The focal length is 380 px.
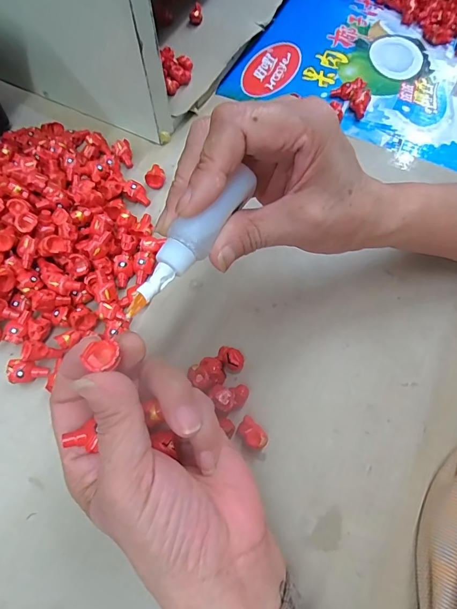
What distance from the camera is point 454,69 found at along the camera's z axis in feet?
1.342

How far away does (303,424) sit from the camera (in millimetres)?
258

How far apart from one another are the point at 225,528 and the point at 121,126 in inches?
14.51

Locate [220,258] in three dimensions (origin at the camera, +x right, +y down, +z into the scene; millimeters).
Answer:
(-4, -22, 187)

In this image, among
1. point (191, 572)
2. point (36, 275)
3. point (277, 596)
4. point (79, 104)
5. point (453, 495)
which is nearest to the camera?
point (191, 572)

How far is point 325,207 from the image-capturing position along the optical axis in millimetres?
186

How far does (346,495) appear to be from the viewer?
23.9 cm

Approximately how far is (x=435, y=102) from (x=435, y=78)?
1.43 inches

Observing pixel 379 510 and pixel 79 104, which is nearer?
pixel 379 510

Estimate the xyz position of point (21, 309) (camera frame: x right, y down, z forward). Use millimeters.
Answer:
(-156, 3, 287)

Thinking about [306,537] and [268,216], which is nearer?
[268,216]

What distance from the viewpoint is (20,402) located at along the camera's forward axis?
0.266 metres

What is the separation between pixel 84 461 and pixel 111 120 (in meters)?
0.335

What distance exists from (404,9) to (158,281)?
0.489m

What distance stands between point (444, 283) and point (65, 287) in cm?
29.3

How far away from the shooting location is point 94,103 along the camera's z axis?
37.8cm

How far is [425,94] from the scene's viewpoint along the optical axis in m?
0.394

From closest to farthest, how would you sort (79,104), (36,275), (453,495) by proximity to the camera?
(453,495) → (36,275) → (79,104)

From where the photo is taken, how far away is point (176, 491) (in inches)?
6.41

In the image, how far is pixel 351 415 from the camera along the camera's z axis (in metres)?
0.260

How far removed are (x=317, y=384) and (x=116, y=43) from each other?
0.311 m

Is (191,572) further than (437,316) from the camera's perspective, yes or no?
No

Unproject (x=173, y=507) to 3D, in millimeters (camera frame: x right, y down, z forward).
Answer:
(-23, 85, 159)
